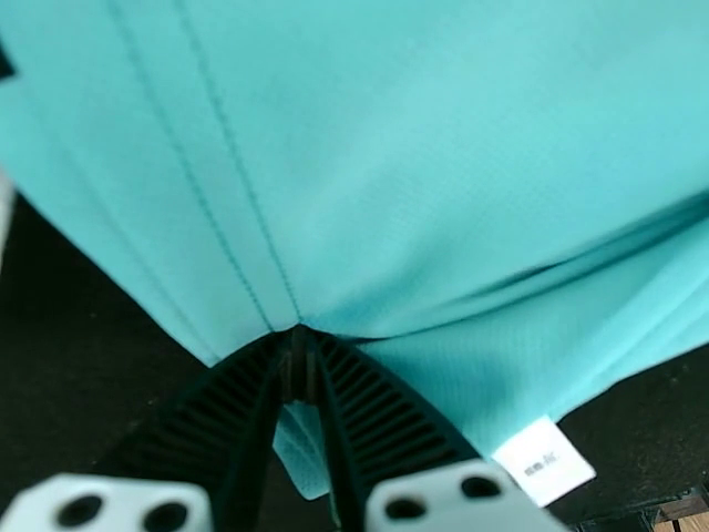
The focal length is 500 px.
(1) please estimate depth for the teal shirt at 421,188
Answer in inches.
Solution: approximately 4.2 in
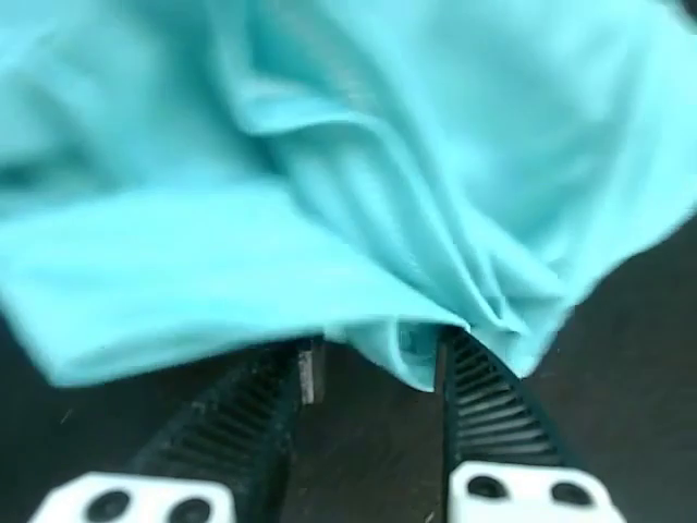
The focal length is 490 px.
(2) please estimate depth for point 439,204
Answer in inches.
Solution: approximately 5.2 in
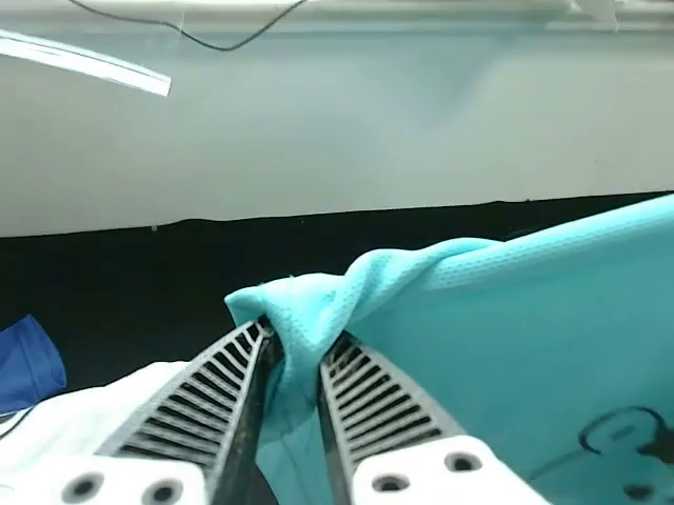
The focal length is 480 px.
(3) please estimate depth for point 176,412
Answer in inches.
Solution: approximately 3.6 in
